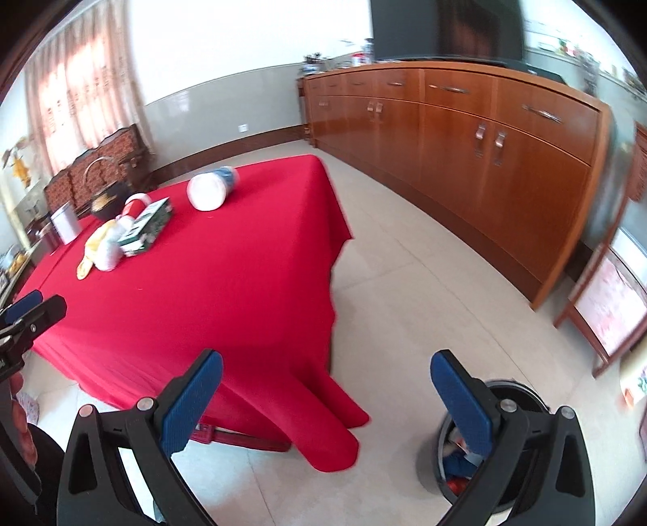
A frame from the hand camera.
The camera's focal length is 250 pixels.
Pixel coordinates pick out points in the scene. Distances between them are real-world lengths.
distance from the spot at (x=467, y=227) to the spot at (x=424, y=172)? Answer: 13.3 inches
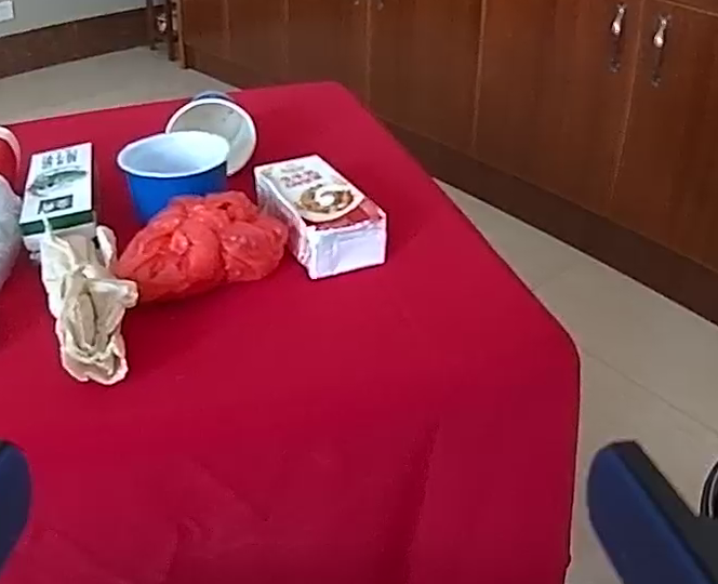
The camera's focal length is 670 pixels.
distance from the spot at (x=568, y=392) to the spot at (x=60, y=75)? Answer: 107.0 inches
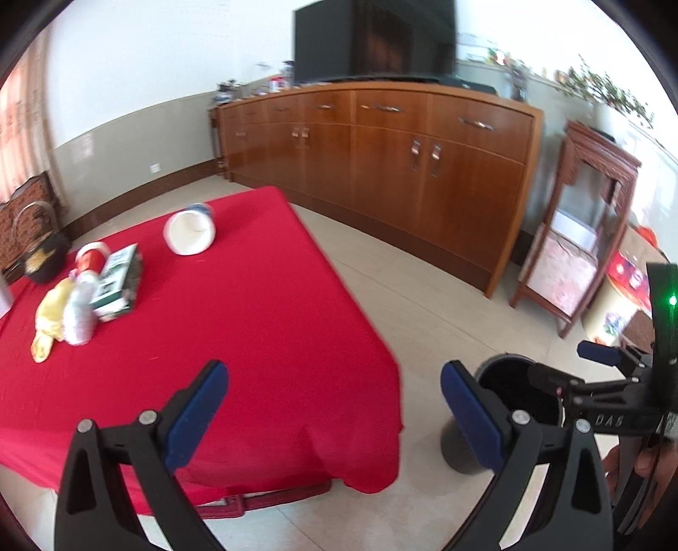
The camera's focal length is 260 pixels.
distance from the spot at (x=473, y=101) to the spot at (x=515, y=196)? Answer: 14.1 inches
